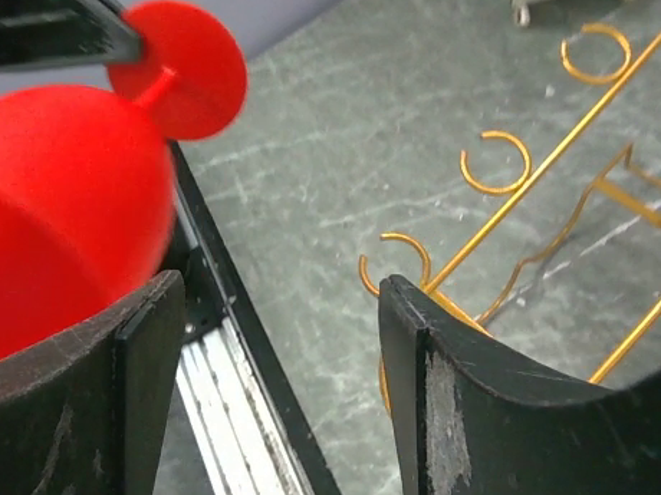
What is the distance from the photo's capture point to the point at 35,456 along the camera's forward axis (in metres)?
0.066

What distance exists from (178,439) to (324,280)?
243 mm

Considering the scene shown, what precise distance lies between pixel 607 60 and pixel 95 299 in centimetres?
67.8

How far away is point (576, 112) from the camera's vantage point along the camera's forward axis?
2.116ft

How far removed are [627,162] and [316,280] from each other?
1.174ft

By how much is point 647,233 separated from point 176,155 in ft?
1.979

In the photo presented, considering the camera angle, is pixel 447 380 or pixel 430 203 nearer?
pixel 447 380

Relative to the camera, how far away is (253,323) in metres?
0.671

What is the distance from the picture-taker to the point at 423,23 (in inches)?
29.97

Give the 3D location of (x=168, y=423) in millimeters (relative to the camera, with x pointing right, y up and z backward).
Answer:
(-186, -203, -653)

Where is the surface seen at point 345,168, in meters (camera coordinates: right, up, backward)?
(0.018, 0.100, -0.711)

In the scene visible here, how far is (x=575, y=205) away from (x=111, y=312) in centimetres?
58.3

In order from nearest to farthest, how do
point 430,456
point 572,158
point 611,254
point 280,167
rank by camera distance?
point 430,456
point 611,254
point 572,158
point 280,167

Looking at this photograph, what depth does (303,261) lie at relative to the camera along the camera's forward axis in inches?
26.79

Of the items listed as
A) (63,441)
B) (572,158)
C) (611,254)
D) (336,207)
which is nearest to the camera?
(63,441)

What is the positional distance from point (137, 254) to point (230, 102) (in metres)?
0.145

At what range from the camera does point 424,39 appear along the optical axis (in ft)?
2.462

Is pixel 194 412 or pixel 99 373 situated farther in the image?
pixel 194 412

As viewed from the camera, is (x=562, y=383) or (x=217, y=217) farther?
(x=217, y=217)

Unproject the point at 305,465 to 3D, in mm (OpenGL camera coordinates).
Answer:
(-27, -224, -594)

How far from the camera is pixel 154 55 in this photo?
26.8 centimetres

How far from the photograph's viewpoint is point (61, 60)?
0.872ft

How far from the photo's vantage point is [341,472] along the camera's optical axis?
57.7 cm
